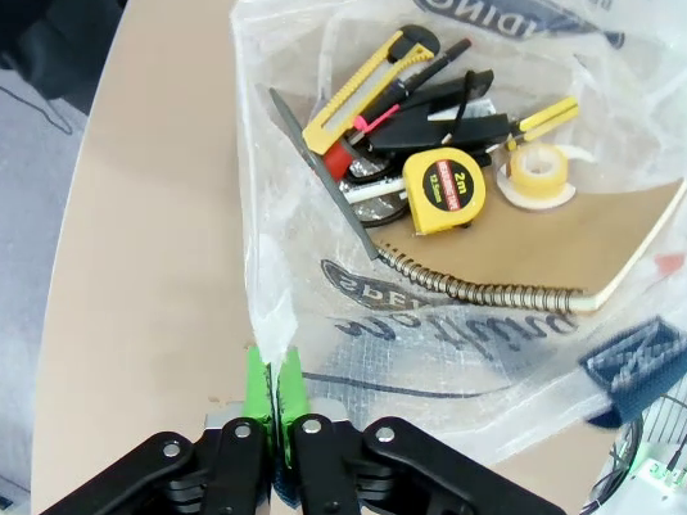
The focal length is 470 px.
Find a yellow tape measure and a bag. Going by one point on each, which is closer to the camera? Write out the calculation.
Yellow tape measure: at (442, 177), depth ≈ 32.1 cm
Bag: at (588, 21), depth ≈ 21.0 cm
Compare the depths: 21.0 < 32.1
Answer: bag
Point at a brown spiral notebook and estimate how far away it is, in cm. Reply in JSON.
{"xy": [563, 258], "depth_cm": 23.0}
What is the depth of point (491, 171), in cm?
34.2
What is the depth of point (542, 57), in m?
0.292
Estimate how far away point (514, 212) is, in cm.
32.1
